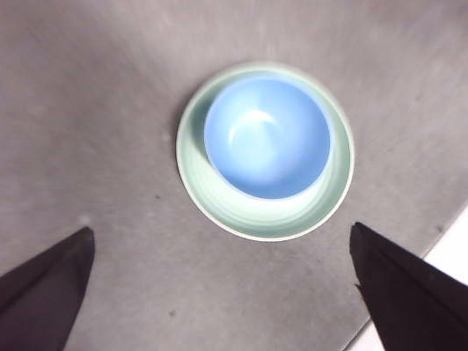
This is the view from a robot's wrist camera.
<question>How far are the pincers' tips from the plate at (x=333, y=193)? Roughly is fine. Tell me briefly.</question>
<answer>From the end effector fingertips to the plate at (x=333, y=193) it is 14 inches.</answer>
<question>Report the depth value at the bowl at (x=266, y=136). Roughly is fine. Tell me briefly.</question>
<answer>The bowl at (x=266, y=136) is at a depth of 18 inches.</answer>
<question>How far is the bowl at (x=266, y=136) laterally from where the fingertips are? Roughly is fine. Tell me briefly.</question>
<answer>The left/right gap between the gripper fingers and the bowl at (x=266, y=136) measures 2 inches right.</answer>
